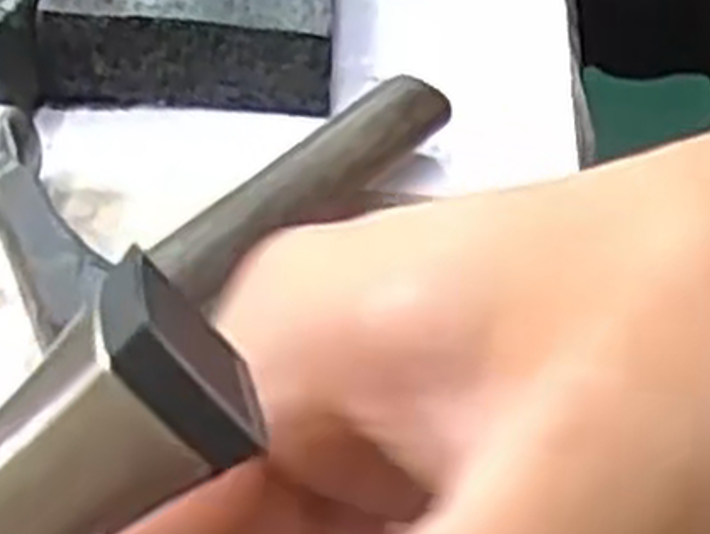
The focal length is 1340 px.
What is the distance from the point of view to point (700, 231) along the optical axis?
19.6 centimetres

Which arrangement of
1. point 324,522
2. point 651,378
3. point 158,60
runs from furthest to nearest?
1. point 158,60
2. point 324,522
3. point 651,378

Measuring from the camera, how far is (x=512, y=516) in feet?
0.561

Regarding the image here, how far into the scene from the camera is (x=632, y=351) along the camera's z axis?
0.181 meters

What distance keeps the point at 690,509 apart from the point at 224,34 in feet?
0.838

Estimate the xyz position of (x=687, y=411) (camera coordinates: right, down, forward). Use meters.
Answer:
(0.044, 0.019, 0.178)

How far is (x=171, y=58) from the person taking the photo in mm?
406

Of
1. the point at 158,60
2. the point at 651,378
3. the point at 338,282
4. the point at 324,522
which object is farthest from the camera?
the point at 158,60

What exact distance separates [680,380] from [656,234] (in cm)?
2.6

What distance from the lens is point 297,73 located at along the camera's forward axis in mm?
404

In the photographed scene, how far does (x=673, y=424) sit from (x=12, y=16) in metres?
0.281

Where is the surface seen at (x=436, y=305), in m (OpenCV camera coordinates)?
(0.012, 0.005, 0.191)

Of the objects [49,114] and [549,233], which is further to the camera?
[49,114]

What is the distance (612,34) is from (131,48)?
69.7 centimetres

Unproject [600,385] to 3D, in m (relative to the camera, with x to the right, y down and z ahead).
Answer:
(0.033, 0.016, 0.178)

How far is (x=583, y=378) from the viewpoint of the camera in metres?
0.178

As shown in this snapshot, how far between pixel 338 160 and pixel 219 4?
7.4 cm

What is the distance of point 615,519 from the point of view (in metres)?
0.174

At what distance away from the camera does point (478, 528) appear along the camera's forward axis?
0.170 metres

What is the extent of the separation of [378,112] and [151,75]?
0.081m

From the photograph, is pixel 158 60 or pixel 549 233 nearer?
pixel 549 233

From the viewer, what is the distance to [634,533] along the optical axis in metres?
0.176
